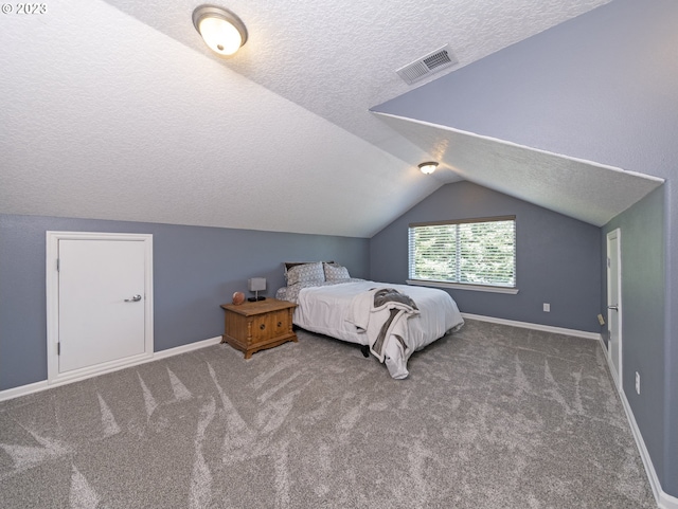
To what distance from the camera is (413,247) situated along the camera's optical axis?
5.80 m

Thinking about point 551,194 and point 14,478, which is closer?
point 14,478

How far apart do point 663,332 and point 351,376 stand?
225cm

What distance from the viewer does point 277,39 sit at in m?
1.61

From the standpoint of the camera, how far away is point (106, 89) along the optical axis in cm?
176

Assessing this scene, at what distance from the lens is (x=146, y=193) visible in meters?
2.73

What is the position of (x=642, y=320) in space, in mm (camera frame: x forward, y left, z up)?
(1763, -2017, -437)

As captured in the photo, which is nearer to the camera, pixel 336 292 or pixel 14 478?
pixel 14 478

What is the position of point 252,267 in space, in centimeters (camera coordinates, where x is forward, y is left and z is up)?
(420, 137, -20)

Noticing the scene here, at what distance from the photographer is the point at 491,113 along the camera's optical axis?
70.7 inches

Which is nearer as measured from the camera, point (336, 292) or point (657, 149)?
point (657, 149)

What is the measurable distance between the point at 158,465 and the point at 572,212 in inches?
194

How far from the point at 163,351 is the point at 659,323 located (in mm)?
4364

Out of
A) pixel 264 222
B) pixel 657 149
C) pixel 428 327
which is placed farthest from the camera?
pixel 264 222

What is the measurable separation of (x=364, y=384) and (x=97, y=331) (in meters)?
2.87

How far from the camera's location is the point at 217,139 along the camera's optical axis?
241 centimetres

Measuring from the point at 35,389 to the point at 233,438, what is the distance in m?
2.17

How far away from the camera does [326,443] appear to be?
180 cm

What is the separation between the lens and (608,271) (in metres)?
3.06

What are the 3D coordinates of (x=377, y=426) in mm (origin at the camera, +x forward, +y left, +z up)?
(1970, -287, -1283)

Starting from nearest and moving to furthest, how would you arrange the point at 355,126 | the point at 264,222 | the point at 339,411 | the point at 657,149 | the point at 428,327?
1. the point at 657,149
2. the point at 339,411
3. the point at 355,126
4. the point at 428,327
5. the point at 264,222

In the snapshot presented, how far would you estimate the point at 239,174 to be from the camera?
9.67ft

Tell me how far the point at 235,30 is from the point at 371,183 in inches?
114
